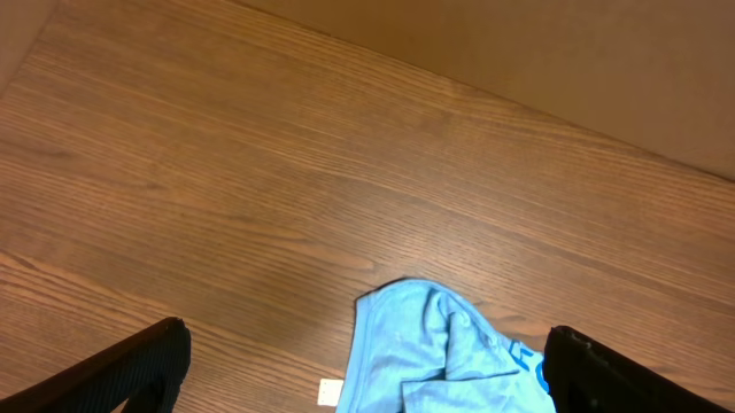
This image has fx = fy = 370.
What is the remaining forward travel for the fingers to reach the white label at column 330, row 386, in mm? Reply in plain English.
The forward offset of the white label at column 330, row 386 from the gripper's fingertips along the approach axis is 203 mm.
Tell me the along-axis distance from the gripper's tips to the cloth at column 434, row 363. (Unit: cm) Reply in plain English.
The fingertips would draw level with the cloth at column 434, row 363 after a forward move of 22.4 cm.
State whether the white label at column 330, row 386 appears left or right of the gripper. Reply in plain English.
To center on the white label at column 330, row 386, the arm must translate left.
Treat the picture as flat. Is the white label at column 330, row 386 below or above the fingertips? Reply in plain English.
The white label at column 330, row 386 appears below the fingertips in the picture.
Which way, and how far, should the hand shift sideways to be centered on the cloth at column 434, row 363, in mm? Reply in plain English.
Laterally, the cloth at column 434, row 363 lies away from the gripper tips by 73 mm to the right.
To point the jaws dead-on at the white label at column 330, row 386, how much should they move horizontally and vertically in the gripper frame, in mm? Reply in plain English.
The alignment correction needed for the white label at column 330, row 386 in the end effector's frame is 41 mm to the left and 276 mm down.
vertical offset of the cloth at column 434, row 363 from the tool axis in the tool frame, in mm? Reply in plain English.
The up/down move of the end effector in its own frame that lines it up with the cloth at column 434, row 363 is 264 mm down.
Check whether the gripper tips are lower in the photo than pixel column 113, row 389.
No.
